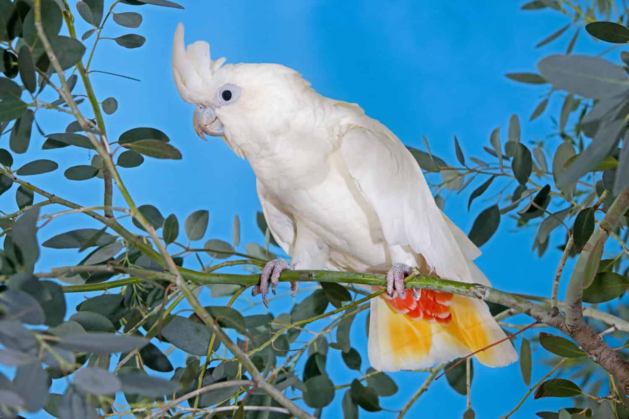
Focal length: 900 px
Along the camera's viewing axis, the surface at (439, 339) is 66 centimeters out.
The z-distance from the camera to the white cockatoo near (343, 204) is 63 centimeters.
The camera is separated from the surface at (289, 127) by 61 centimeters.
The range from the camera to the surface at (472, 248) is 66 centimeters.
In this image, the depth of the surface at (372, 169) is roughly 60 centimeters.
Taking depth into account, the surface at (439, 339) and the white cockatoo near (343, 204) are 13 centimeters apart.
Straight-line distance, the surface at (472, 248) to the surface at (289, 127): 17 centimeters.
